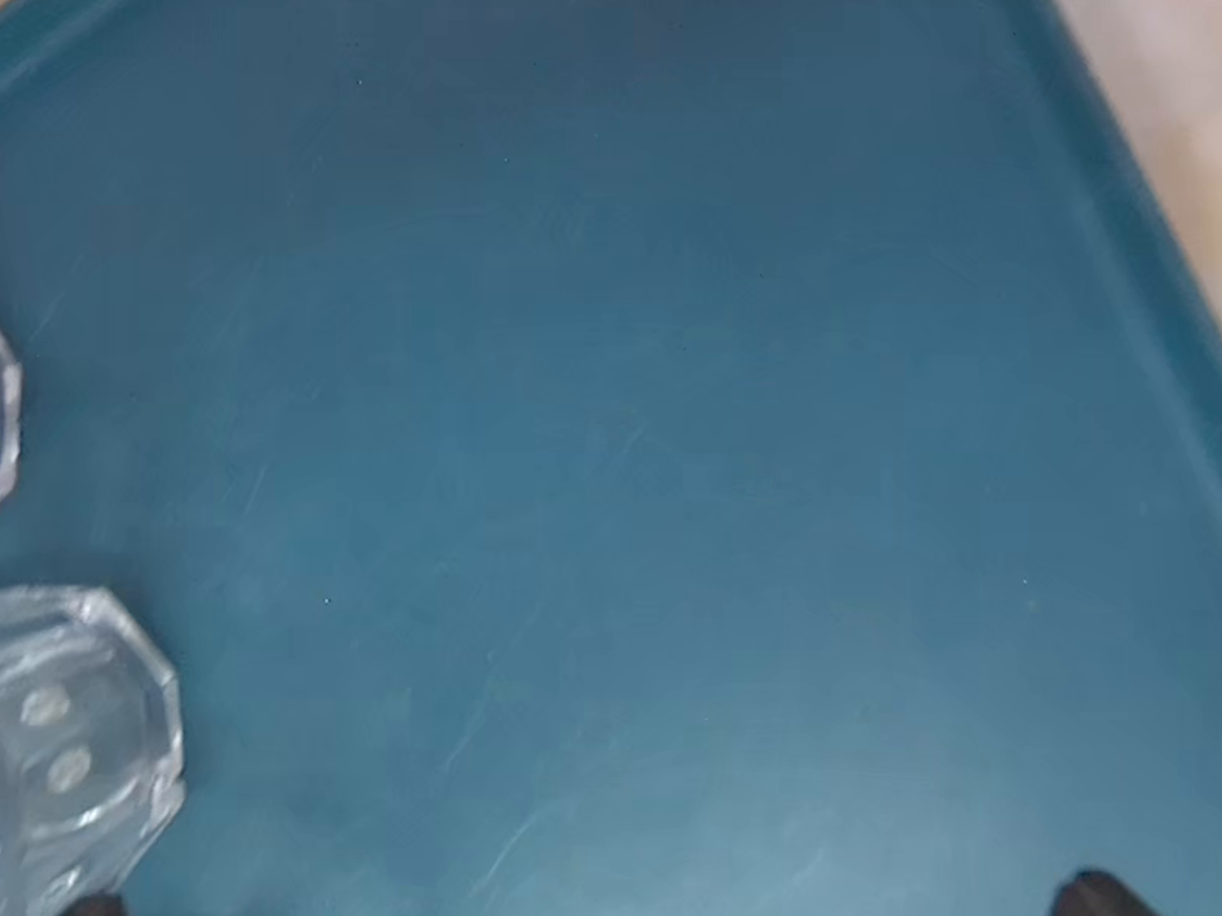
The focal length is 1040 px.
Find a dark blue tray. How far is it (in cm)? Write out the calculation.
Location: (649, 445)
Edges: (184, 696), (1151, 199)
Size in pixels = √((1151 − 184)² + (696 − 199)²) = 1087 px
True size ≈ 22.2 cm
Distance from the camera = focal length × true size / size in pixels = 1040 × 22.2 / 1087 = 21.2 cm
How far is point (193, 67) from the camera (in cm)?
23.6
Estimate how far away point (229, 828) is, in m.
0.24
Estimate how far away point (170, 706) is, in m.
0.24
